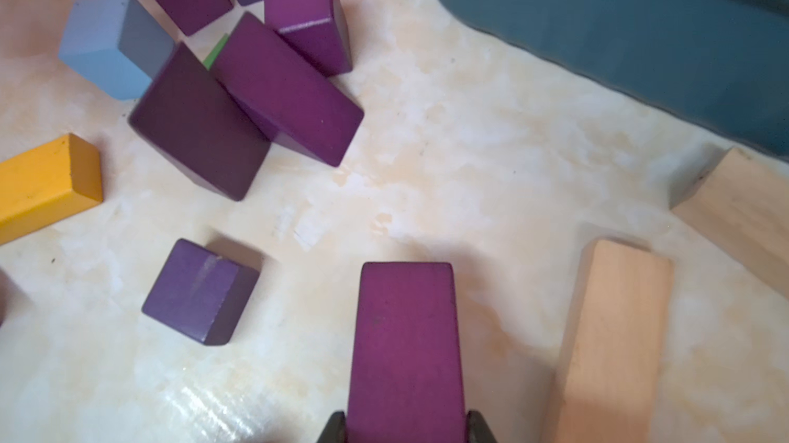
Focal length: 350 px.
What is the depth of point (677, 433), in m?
0.113
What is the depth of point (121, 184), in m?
0.166
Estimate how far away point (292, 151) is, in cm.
16.0
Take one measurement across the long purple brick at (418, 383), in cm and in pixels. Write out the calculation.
Physical size ≈ 2.9 cm
Endpoints: (350, 383), (462, 383)
Size in pixels = 462 - 350 = 112 px
